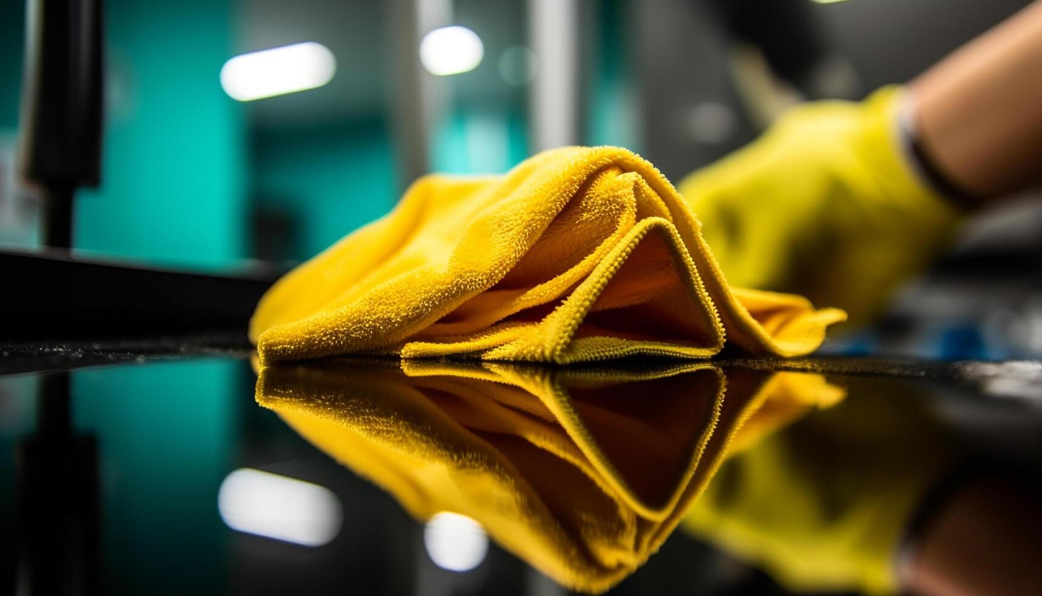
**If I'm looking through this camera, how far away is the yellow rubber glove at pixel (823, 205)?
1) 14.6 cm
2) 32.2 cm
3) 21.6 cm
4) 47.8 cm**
4) 47.8 cm

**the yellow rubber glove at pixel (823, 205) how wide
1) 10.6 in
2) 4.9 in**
2) 4.9 in

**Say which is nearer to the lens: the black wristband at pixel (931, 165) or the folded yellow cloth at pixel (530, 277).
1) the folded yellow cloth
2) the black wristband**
1) the folded yellow cloth

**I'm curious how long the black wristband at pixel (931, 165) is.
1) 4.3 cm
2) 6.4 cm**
2) 6.4 cm

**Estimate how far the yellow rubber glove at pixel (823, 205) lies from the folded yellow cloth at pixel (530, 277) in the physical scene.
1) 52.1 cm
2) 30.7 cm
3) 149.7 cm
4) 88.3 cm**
2) 30.7 cm

